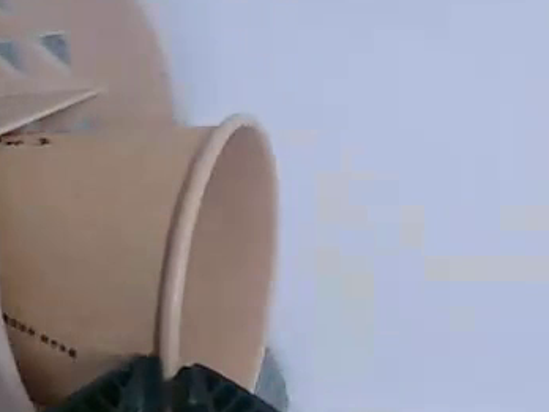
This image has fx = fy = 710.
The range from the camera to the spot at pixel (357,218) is 488mm.
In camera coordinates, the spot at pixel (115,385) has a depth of 114mm.
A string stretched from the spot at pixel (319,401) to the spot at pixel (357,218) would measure 173mm.
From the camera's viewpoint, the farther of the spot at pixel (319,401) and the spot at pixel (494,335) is the spot at pixel (319,401).
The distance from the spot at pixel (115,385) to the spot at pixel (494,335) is 425mm.
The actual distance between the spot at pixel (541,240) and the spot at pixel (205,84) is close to 233mm.
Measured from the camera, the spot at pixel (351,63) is 431mm away.
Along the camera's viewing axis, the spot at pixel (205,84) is 465mm out.
